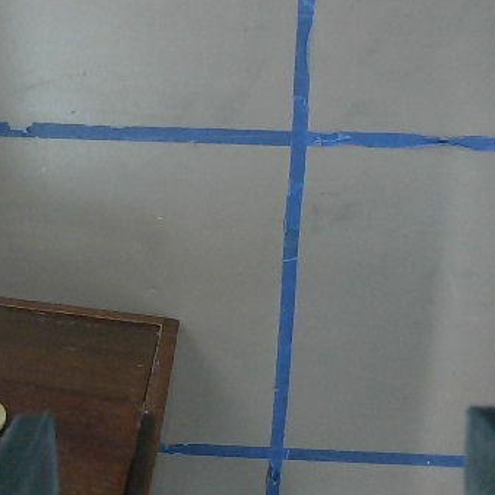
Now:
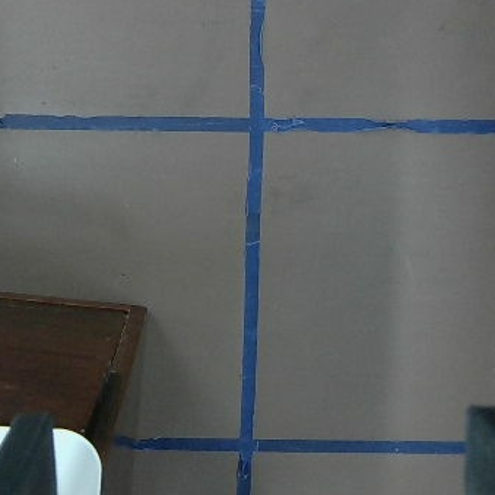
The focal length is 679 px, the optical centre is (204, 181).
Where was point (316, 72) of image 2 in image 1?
[366, 83]
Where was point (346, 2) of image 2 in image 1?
[403, 8]
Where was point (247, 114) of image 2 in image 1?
[289, 127]
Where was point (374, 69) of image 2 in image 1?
[430, 81]
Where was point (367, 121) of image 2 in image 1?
[418, 137]
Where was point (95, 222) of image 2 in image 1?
[127, 234]
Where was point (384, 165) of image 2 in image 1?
[434, 183]
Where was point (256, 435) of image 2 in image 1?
[286, 444]
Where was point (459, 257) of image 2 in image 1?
out of view
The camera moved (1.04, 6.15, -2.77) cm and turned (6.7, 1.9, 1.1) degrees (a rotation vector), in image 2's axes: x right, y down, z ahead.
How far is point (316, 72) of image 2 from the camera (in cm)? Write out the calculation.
Same point in image 1: (366, 83)
Lens distortion: small
Without the rotation = (366, 83) rotated by (-6.7, -1.9, -1.1) degrees = (340, 161)
Shift in y = 161 - 72 = 89 px
Pixels from centre = 161 - 181 = -20 px
Depth = (focal length · move down - pixels from centre · move ahead) / shift = (679 · 6.15 - (-20) · (-2.77)) / 89 = (4175.85 - 55.4) / 89 = 4120.45 / 89 = 46.3 cm
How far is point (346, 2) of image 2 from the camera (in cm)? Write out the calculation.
Same point in image 1: (403, 8)
Lens distortion: small
Without the rotation = (403, 8) rotated by (-6.7, -1.9, -1.1) degrees = (372, 88)
Shift in y = 88 - 2 = 86 px
Pixels from centre = 88 - 181 = -93 px
Depth = (focal length · move down - pixels from centre · move ahead) / shift = (679 · 6.15 - (-93) · (-2.77)) / 86 = (4175.85 - 257.61) / 86 = 3918.24 / 86 = 45.6 cm
